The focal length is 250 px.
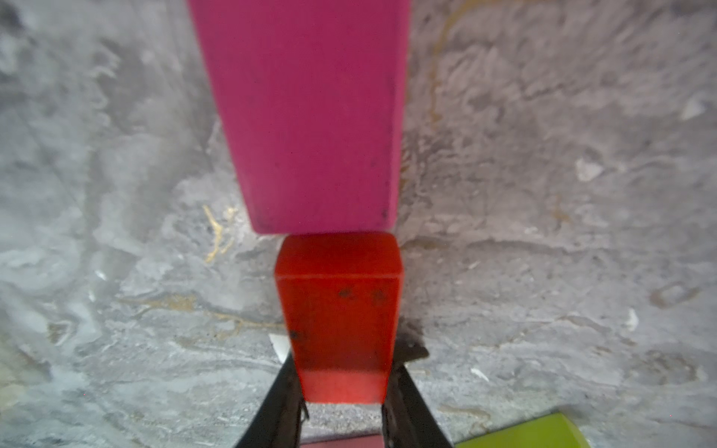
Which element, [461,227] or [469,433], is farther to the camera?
[469,433]

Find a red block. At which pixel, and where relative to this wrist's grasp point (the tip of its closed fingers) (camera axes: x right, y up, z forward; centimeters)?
[341, 310], offset (-0.1, 3.1, -3.7)

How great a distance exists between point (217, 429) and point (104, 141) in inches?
5.64

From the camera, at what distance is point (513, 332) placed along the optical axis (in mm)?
90

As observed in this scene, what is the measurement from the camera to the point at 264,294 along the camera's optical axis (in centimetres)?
7.9

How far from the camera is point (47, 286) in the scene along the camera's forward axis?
0.253 feet

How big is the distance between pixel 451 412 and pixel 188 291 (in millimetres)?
130

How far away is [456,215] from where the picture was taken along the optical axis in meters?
0.06

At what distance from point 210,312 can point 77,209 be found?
4.3cm

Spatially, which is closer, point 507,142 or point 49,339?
point 507,142

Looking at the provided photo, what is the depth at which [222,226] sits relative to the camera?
6.5 centimetres

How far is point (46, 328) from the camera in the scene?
88 millimetres

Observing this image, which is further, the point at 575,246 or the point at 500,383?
the point at 500,383

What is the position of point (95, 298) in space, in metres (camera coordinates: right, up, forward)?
(-0.080, -0.023, 0.080)

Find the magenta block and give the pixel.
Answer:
[310, 116]

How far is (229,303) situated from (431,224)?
2.60 inches

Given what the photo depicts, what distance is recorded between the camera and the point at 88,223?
0.213ft

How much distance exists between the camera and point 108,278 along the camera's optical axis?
2.96 inches

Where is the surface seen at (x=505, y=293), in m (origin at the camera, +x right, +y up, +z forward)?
(0.051, -0.021, 0.079)
